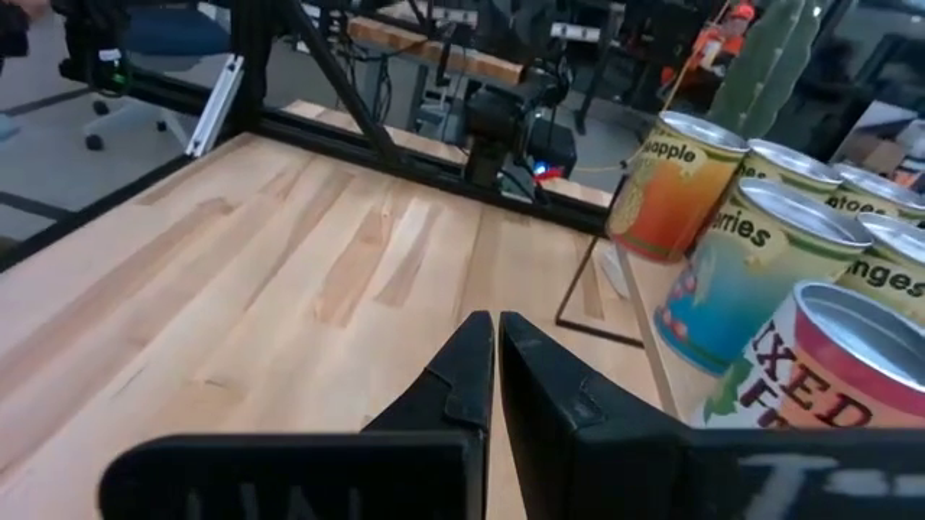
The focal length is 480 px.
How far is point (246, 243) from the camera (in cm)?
49.0
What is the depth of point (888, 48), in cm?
413.1
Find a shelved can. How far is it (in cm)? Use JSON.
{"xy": [778, 240], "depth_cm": 22.8}
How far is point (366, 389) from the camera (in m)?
0.381
